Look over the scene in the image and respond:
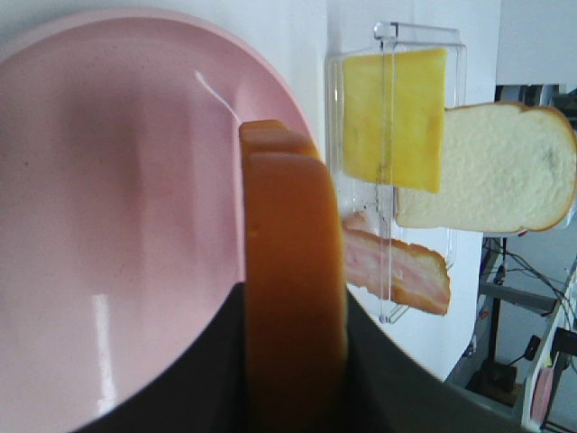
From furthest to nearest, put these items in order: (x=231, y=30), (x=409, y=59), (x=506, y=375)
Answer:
(x=506, y=375)
(x=409, y=59)
(x=231, y=30)

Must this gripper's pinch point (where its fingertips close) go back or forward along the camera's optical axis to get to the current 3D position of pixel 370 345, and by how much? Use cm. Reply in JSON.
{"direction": "back", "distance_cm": 3.6}

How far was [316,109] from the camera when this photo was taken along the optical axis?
0.30 m

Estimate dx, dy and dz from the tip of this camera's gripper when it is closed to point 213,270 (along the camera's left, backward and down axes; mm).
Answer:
(39, -114, 7)

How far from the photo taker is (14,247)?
159mm

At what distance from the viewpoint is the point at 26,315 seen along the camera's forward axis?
0.17 meters

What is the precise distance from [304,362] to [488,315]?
374.3 cm

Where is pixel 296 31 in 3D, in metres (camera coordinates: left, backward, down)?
(-0.006, -0.272, -0.101)

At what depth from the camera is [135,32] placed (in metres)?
0.17

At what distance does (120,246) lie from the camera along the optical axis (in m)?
0.19

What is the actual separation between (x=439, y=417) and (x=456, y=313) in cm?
60.3

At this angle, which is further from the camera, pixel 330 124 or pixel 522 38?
pixel 522 38

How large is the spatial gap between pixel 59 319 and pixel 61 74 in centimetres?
9.3

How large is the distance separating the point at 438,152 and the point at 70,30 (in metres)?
0.20

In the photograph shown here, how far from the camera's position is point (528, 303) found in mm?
2562

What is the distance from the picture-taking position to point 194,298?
0.745 ft

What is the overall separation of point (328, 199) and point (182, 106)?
140mm

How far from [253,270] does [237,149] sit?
163mm

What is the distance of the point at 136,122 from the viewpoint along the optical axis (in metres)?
0.19

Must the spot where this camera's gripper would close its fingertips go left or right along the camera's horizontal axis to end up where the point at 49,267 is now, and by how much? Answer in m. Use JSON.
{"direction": "left", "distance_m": 0.090}

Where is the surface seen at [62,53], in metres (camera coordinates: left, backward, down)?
(0.076, -0.153, -0.049)

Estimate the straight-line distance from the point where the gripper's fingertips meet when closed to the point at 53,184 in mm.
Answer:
104

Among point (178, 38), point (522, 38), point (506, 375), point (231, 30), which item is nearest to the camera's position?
point (178, 38)

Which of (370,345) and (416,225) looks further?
(416,225)

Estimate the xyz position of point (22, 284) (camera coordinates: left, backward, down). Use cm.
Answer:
(9.6, -16.2, 3.2)

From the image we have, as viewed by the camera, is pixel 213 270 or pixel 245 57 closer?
pixel 245 57

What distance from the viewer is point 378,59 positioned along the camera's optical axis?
0.888 feet
